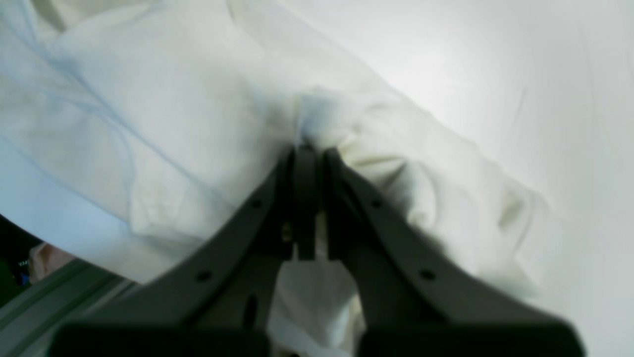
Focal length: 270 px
**Question:** Estimate the camera's range to pixel (388, 298). (Unit: centimetres) Roughly is fine. Return JSON.
**Answer:** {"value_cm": 7}

**Question:** Estimate the camera's range to pixel (556, 175). (Unit: centimetres) Roughly is fine. Return JSON.
**Answer:** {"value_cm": 12}

**Question:** Estimate the camera's range to pixel (560, 176). (Unit: centimetres) Roughly is fine. Return JSON.
**Answer:** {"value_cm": 12}

**Question:** Estimate the camera's range to pixel (535, 329). (Unit: centimetres) Roughly is fine. Return JSON.
**Answer:** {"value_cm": 4}

